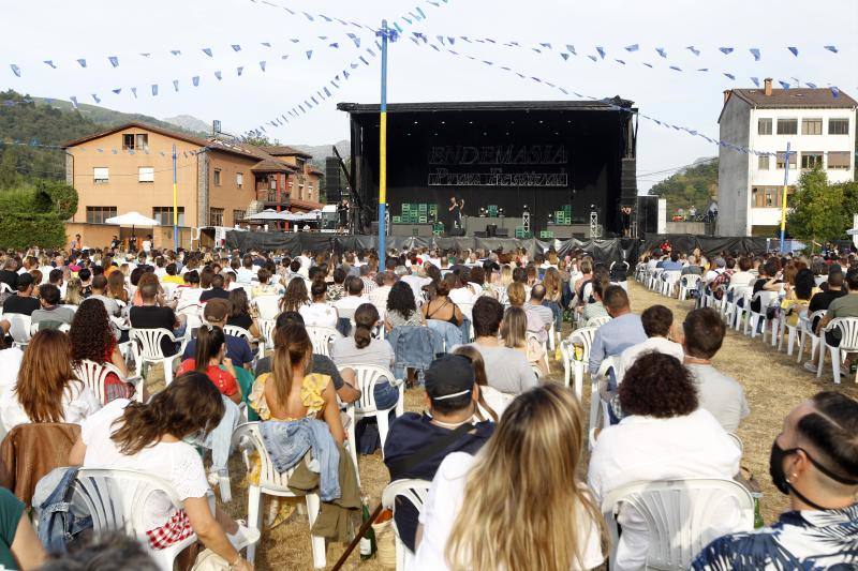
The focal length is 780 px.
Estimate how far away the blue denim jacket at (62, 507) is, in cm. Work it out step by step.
Opposite edges: (50, 473), (69, 547)
Physical size ≈ 25.9 cm
Apparent size = sqrt((69 - 50)^2 + (547 - 473)^2) = 76 px
Depth = focal length * physical size / apparent size = 780 * 25.9 / 76 = 265.8 cm
